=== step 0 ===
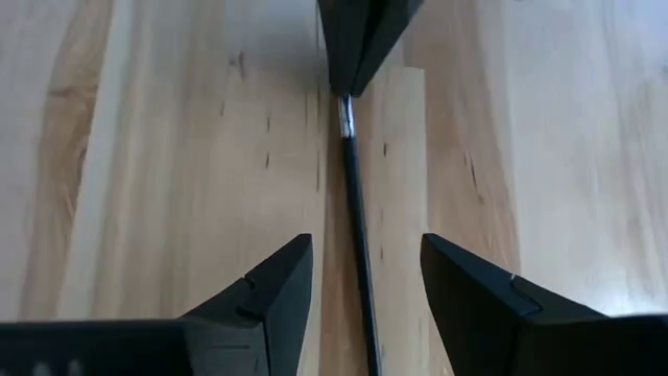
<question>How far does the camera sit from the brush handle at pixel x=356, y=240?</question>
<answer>approx. 13.3 cm</answer>
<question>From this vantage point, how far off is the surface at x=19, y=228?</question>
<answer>approx. 11.0 cm</answer>
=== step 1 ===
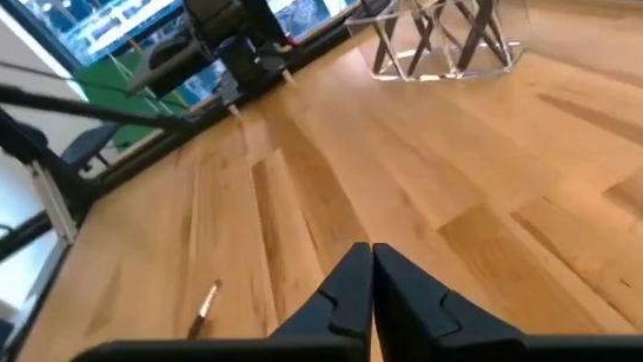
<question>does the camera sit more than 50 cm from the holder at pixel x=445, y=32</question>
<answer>no</answer>
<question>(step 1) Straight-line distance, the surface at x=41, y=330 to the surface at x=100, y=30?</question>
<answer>approx. 318.6 cm</answer>
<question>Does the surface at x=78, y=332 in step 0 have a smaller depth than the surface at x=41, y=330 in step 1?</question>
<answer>yes</answer>
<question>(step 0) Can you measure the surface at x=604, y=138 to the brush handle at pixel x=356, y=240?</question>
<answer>approx. 13.9 cm</answer>
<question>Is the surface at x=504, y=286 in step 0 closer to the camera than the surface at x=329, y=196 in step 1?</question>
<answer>yes</answer>
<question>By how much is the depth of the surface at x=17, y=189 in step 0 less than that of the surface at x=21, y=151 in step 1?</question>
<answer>49.5 cm</answer>
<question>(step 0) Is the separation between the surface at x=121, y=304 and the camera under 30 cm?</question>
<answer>yes</answer>
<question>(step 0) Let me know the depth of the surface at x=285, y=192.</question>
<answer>approx. 13.1 cm</answer>
